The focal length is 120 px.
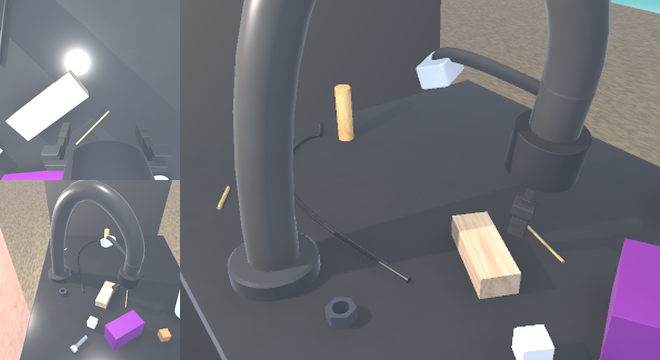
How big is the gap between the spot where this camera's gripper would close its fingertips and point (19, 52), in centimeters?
14.7

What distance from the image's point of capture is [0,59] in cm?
15.6

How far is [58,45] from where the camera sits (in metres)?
0.159

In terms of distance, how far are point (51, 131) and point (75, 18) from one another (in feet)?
0.549

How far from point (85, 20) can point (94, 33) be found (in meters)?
0.019

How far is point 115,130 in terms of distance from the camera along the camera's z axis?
20.1 centimetres

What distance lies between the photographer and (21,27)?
151mm

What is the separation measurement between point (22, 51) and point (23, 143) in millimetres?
145

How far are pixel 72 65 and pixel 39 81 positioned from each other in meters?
0.051

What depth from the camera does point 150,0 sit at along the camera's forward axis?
0.493 ft

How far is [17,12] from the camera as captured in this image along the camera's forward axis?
146 millimetres

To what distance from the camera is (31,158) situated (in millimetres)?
207

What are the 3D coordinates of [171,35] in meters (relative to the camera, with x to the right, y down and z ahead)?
(0.114, -0.075, 0.164)

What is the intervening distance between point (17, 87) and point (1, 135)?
8.6 cm

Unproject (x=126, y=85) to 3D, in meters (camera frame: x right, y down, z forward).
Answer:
(0.055, -0.007, 0.180)

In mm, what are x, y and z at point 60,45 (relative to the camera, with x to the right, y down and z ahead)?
(-39, -58, 160)

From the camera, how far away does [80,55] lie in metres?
0.164

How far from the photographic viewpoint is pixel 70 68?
168 millimetres

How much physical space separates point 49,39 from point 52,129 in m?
0.134
